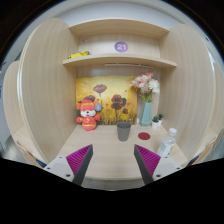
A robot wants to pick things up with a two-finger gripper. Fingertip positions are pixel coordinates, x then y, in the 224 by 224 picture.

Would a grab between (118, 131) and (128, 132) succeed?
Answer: No

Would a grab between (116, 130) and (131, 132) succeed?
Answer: Yes

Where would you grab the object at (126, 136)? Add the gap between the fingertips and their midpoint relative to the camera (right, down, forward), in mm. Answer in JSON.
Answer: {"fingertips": [[115, 131], [131, 132]], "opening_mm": 90, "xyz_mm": [65, 119, 500]}

